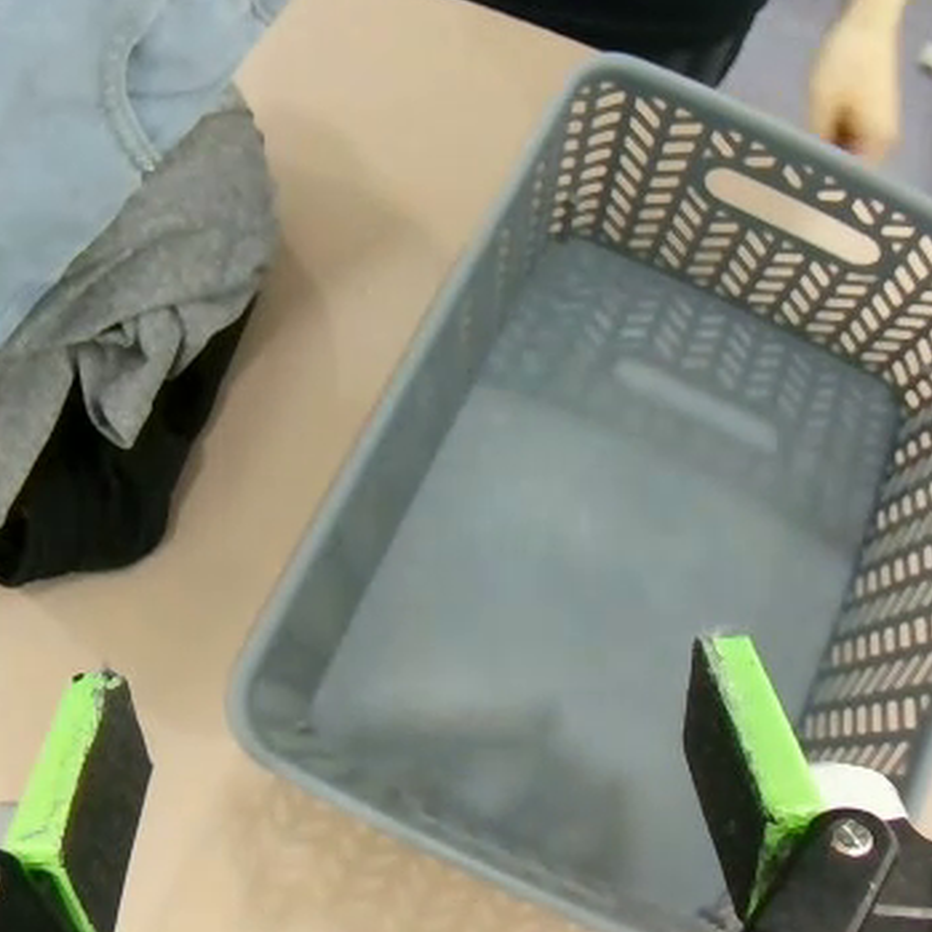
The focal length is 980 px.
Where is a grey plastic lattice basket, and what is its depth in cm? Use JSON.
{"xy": [668, 417], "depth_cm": 45.0}
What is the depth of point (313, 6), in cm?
53.4
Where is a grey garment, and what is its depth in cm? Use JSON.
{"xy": [172, 273], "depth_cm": 36.6}
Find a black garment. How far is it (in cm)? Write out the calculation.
Location: (94, 506)
Opposite edges: (67, 401), (167, 523)
Apparent size = √((167 − 67)² + (523 − 401)²) = 158 px
Actual size ≈ 6.8 cm
Distance from the camera = focal length × actual size / apparent size = 980 × 6.8 / 158 = 42.2 cm
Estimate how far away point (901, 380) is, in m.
0.447
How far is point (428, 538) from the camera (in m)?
0.428
